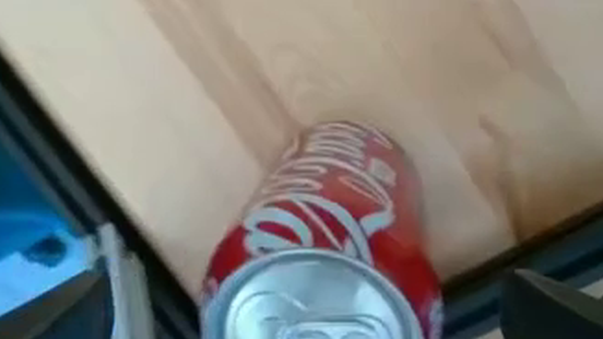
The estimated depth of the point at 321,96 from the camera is 25.3 cm.
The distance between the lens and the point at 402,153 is 25.4 cm.
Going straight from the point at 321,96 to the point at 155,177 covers 8.7 cm.
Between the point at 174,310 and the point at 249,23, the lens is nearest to the point at 249,23.
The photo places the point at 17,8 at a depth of 26.1 cm.
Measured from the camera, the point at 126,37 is 25.8 cm away.
